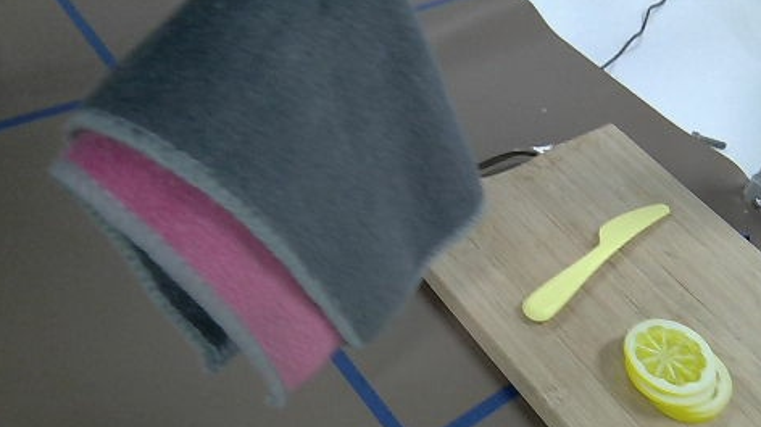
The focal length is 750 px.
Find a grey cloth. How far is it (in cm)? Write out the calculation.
Location: (289, 94)
Edge pixels: (186, 3), (460, 234)
Span in pixels = √((460 - 186)² + (234 - 3)²) = 358 px
True span ≈ 11.6 cm
Distance = focal length × true span / span in pixels = 750 × 11.6 / 358 = 24.3 cm
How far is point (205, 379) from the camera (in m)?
0.46
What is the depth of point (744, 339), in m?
0.52
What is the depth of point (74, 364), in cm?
45.0
